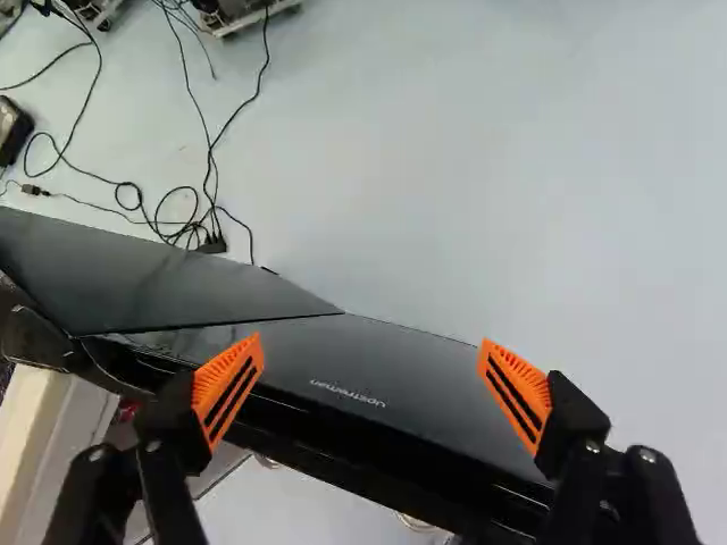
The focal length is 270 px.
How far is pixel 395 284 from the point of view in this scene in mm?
978

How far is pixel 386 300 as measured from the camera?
0.980m

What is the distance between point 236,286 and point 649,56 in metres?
1.487

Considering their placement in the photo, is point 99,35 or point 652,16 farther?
point 99,35

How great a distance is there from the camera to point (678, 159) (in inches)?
32.56

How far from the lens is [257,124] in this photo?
116.0cm

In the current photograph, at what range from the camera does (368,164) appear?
1.039 meters

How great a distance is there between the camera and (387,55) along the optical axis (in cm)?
106.0

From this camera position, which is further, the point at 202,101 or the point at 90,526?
the point at 202,101

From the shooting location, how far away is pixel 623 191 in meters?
0.854

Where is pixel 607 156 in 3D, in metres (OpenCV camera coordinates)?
(0.756, -0.420, 0.873)

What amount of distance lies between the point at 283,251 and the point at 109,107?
4.325 ft

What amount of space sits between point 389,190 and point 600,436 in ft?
3.260

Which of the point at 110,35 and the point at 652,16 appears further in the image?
the point at 110,35

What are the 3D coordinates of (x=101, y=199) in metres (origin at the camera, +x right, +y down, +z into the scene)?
(-1.359, -0.426, 1.319)

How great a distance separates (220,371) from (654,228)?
1.190m

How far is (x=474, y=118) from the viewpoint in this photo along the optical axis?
97.1 centimetres
